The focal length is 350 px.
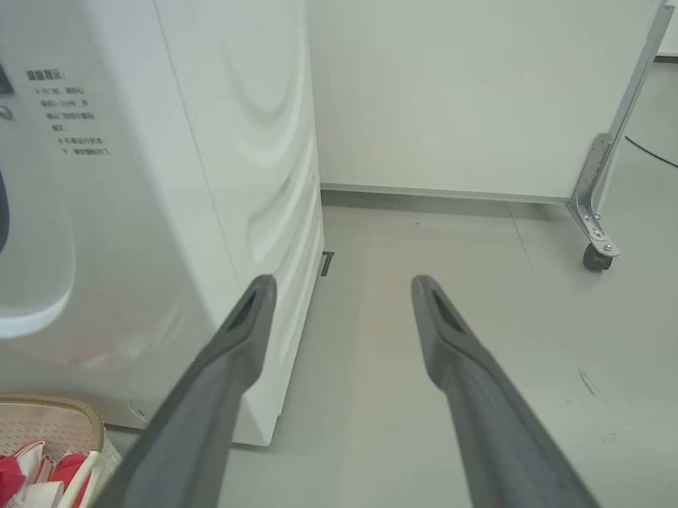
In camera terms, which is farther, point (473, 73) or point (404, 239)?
point (404, 239)

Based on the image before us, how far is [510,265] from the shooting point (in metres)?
0.775

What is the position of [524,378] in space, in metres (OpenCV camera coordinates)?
(0.297, 0.200, 0.551)

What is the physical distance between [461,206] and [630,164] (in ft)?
2.165

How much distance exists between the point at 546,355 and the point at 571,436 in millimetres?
144

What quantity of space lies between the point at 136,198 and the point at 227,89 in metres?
0.137

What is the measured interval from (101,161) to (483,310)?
651mm

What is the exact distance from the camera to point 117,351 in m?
0.327

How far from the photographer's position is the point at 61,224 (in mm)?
256

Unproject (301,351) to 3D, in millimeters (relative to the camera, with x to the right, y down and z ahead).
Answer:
(-69, 172, 607)

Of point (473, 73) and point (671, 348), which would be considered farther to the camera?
point (473, 73)

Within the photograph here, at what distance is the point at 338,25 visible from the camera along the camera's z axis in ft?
2.290

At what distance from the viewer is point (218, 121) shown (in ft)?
0.928

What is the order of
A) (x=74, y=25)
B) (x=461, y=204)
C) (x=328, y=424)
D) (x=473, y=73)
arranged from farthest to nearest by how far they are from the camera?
(x=461, y=204)
(x=473, y=73)
(x=328, y=424)
(x=74, y=25)

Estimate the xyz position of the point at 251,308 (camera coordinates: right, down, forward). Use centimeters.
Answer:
(-2.5, 1.5, 9.5)

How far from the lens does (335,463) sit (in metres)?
0.455

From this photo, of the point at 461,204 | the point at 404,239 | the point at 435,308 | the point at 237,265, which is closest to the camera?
the point at 435,308

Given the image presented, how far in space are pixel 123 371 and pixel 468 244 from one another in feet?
2.447

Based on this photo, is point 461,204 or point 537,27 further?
point 461,204

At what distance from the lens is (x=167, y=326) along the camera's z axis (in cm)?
29.3

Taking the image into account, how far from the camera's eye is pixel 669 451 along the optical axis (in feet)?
1.468

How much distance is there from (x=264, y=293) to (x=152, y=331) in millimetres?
254

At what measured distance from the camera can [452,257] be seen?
2.654ft
